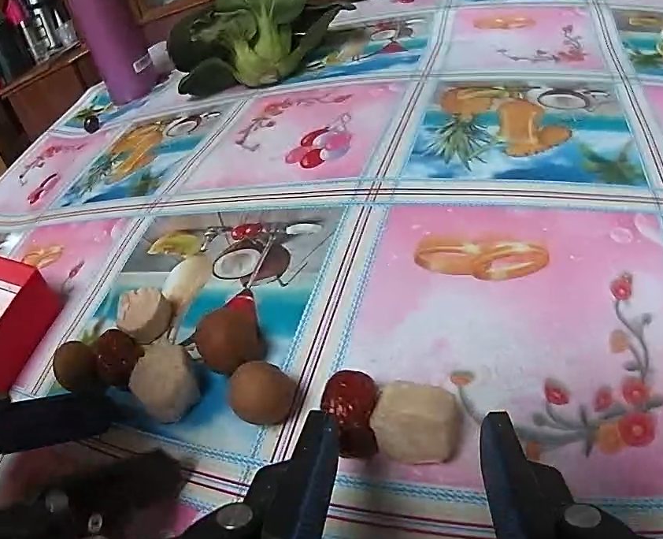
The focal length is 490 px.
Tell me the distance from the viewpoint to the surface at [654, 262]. Somewhere near 16.0 cm.
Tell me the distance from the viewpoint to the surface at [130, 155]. Somewhere near 36.9 cm.
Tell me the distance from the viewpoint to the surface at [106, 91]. Somewhere near 54.0 cm.
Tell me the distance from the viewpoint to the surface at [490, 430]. Somewhere near 10.5 cm.
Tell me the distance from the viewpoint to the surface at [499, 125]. Somewhere near 25.6 cm.
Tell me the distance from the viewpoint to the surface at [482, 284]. Somewhere near 17.7 cm.
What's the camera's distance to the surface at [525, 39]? Depth: 34.4 cm.
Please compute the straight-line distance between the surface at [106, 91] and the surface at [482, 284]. 55.3 cm or so.
